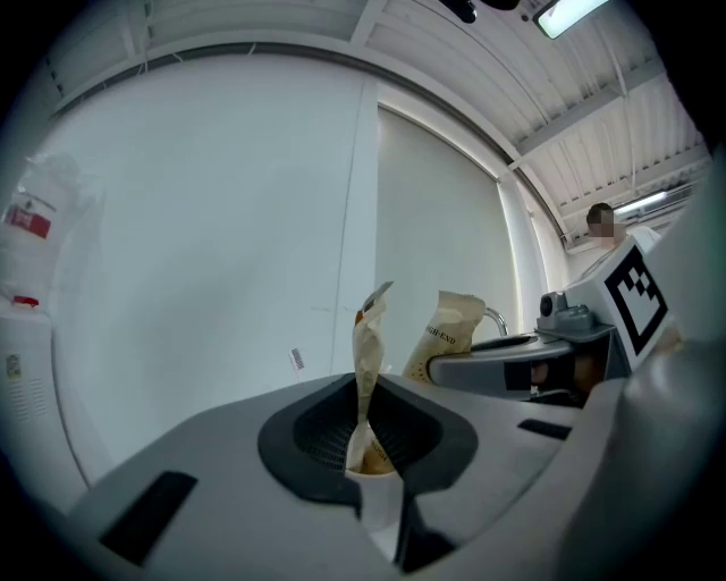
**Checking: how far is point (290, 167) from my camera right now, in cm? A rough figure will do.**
41

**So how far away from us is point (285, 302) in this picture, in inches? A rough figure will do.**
14

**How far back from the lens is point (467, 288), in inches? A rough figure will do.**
35

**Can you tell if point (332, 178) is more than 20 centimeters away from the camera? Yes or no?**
yes

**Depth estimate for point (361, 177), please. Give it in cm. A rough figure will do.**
50

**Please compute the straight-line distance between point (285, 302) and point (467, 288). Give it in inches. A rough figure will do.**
37

